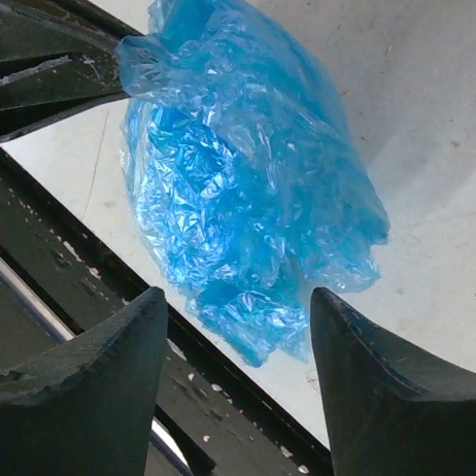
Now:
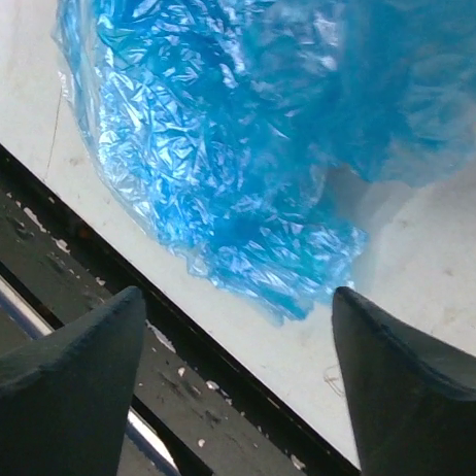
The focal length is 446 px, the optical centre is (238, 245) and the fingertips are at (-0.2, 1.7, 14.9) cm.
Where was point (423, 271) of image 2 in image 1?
[381, 290]
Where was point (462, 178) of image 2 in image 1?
[406, 220]
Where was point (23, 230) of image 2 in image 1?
[61, 260]
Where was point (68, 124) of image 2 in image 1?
[105, 175]
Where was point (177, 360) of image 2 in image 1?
[188, 366]
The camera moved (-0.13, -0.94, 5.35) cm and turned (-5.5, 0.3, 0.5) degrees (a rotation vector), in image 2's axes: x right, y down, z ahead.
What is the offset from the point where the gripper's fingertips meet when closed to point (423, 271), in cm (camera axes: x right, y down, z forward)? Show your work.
Match in image 1: (381, 290)
Lens distortion: small
Without the rotation = (381, 290) rotated by (5.5, -0.3, -0.5) degrees = (378, 246)
Shift in x = 378 - 423 = -45 px
Pixels from centre = 378 - 238 = 140 px
Depth = (focal length · move right - pixels from centre · move ahead) / shift = (446 · (-0.13) - 140 · 5.35) / (-45) = (-57.98 - 749) / (-45) = -806.98 / (-45) = 17.9 cm
Right of the camera = (x - centre x) · depth / focal length = (423 - 238) · 17.9 / 446 = 7.4 cm
Down from the camera = (y - centre y) · depth / focal length = (271 - 245) · 17.9 / 446 = 1.0 cm
From the fingertips = (right, down, depth) - fingertips = (7.4, 1.0, 17.9) - (-0.2, 1.7, 14.9) = (7.6, -0.7, 3.0) cm
If I closed now, would that point be between the fingertips? no
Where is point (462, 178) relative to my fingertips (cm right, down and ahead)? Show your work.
Match in image 1: (406, 220)
Lens distortion: small
Without the rotation = (406, 220) rotated by (5.5, -0.3, -0.5) degrees = (405, 175)
Shift in x = 405 - 462 = -57 px
Pixels from centre = 405 - 238 = 167 px
Depth = (focal length · move right - pixels from centre · move ahead) / shift = (446 · (-0.13) - 167 · 5.35) / (-57) = (-57.98 - 893.45) / (-57) = -951.43 / (-57) = 16.7 cm
Right of the camera = (x - centre x) · depth / focal length = (462 - 238) · 16.7 / 446 = 8.4 cm
Down from the camera = (y - centre y) · depth / focal length = (178 - 245) · 16.7 / 446 = -2.5 cm
From the fingertips = (right, down, depth) - fingertips = (8.4, -2.5, 16.7) - (-0.2, 1.7, 14.9) = (8.6, -4.2, 1.8) cm
If I closed now, would that point be between the fingertips? no
